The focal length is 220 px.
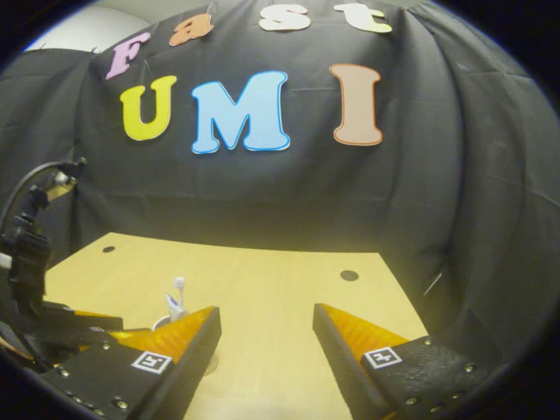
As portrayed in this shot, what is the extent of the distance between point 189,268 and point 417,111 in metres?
0.876

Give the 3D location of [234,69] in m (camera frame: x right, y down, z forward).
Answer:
(-0.142, -0.553, 0.567)

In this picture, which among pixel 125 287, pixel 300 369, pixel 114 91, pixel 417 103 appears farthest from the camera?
pixel 114 91

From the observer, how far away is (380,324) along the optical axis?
347 millimetres

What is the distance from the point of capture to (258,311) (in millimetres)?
411

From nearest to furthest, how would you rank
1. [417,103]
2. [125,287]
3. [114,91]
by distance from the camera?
[125,287]
[417,103]
[114,91]

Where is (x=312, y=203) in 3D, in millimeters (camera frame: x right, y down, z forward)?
(100, -22, 650)

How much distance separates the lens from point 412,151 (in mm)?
519

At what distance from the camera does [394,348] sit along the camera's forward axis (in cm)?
6.7

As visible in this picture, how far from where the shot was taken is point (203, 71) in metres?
0.591

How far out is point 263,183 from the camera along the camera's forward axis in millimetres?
665

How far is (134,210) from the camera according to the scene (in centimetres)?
81.3

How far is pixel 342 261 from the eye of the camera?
2.082 feet

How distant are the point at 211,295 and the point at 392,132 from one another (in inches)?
27.43

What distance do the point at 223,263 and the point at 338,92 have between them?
675 millimetres

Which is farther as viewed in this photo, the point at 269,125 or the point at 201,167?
the point at 201,167

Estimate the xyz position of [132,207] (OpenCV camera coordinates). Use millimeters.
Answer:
(-675, -23, 806)

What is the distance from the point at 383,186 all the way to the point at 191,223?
705 millimetres

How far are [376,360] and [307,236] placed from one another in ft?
2.081

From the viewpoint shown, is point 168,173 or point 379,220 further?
point 168,173

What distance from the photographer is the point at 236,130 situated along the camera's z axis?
0.630 metres

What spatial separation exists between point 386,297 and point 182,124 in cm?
90.4
